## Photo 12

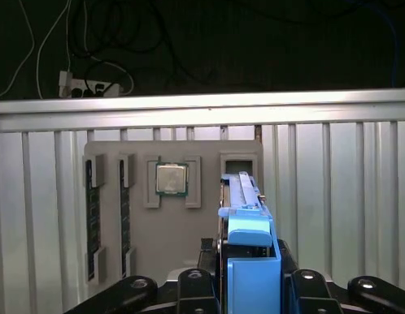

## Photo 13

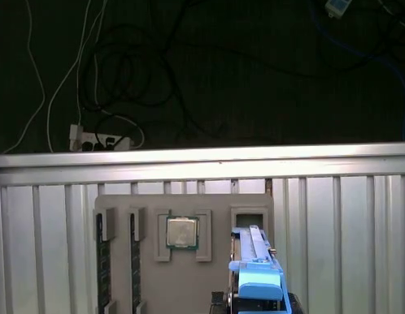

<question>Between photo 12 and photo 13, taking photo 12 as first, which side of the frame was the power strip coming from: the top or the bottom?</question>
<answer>the top</answer>
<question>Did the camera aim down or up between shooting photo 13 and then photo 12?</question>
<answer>down</answer>
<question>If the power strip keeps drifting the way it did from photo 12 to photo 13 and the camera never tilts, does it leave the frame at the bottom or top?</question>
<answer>bottom</answer>
